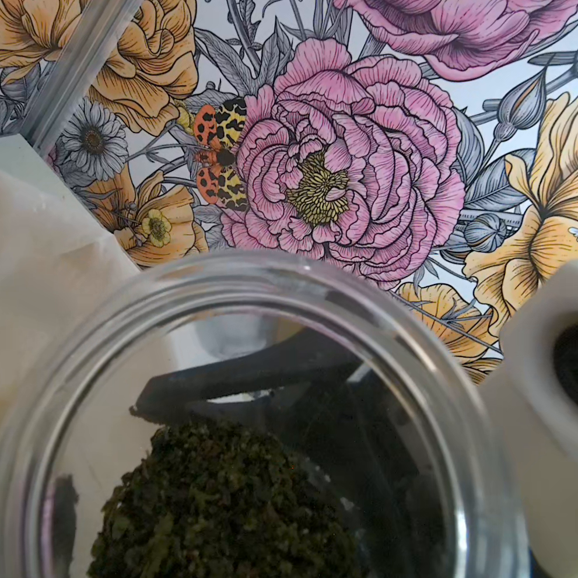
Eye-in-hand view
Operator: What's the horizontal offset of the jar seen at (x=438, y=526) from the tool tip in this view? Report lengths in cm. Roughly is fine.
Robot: right: 4
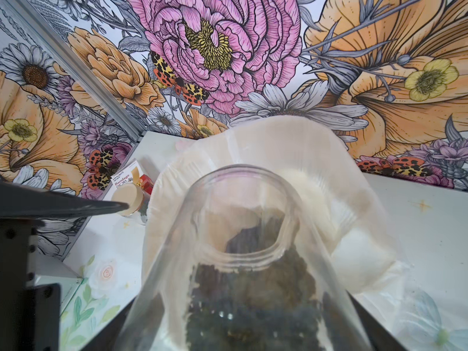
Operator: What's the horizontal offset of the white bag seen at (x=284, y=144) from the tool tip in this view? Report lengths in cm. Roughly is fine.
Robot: right: 6
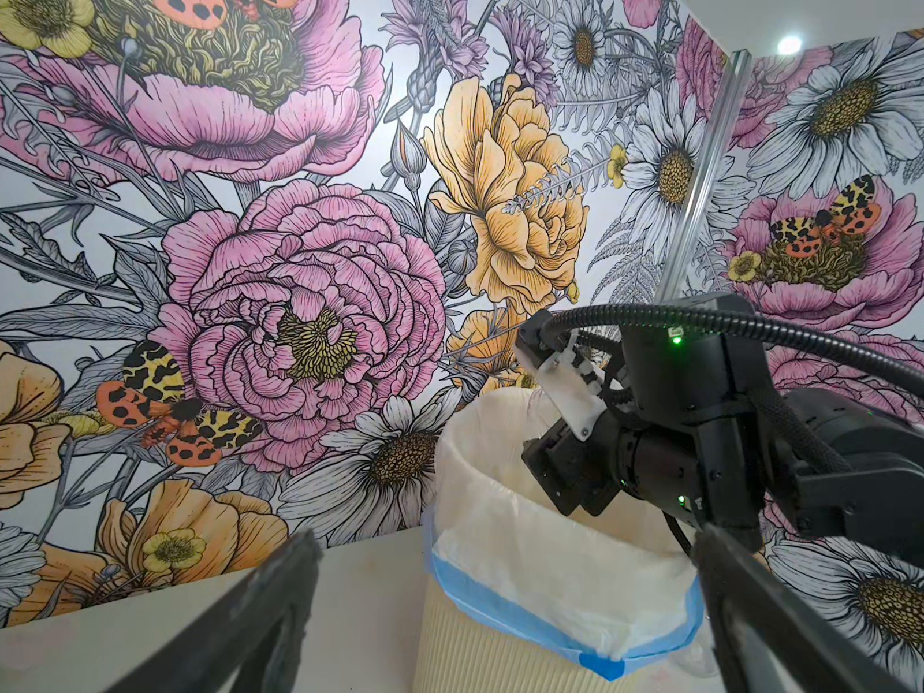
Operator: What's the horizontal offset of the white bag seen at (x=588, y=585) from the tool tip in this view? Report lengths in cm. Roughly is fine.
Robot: right: 5
